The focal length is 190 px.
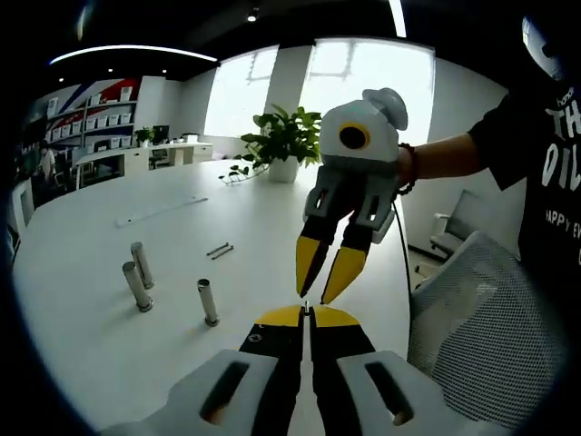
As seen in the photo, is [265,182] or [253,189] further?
[265,182]

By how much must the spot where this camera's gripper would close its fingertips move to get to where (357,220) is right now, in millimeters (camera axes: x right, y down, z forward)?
(44, -59, 44)

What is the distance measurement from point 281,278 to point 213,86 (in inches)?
186.21

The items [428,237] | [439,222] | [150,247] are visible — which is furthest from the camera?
[428,237]

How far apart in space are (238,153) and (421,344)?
3661 millimetres

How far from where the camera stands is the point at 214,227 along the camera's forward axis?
0.39 m

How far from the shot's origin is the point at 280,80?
7.943 ft

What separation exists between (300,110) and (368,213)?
79.9 centimetres

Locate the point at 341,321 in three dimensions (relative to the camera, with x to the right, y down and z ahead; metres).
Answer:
(0.020, 0.051, 0.087)

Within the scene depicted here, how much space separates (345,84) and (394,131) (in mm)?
2629

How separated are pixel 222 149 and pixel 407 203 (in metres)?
3.41

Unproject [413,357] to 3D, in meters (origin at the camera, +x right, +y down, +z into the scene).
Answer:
(0.161, 0.197, 0.189)

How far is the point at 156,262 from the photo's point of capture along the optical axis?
246 mm

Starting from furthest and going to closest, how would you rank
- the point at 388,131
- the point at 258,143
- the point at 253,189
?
the point at 258,143 > the point at 253,189 > the point at 388,131

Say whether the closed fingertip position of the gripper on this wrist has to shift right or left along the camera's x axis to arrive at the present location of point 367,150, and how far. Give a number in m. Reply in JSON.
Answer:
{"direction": "right", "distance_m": 0.052}

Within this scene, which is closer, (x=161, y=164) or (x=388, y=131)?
(x=388, y=131)

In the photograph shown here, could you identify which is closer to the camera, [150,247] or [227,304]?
[227,304]

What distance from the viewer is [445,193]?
1.79 m

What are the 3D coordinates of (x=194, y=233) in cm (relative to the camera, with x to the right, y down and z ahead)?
(-22.2, 2.6, 35.3)

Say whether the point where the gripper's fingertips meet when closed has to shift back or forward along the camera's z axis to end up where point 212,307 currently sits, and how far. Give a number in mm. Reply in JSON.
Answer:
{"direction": "forward", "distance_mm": 60}

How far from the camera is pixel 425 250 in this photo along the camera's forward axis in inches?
81.27

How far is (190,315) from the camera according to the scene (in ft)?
0.61

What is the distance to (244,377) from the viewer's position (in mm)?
44

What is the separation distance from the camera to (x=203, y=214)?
43.9cm

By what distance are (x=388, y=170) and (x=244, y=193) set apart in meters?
0.56

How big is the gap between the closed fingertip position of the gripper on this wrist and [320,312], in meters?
0.02

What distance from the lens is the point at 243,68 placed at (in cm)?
278.3
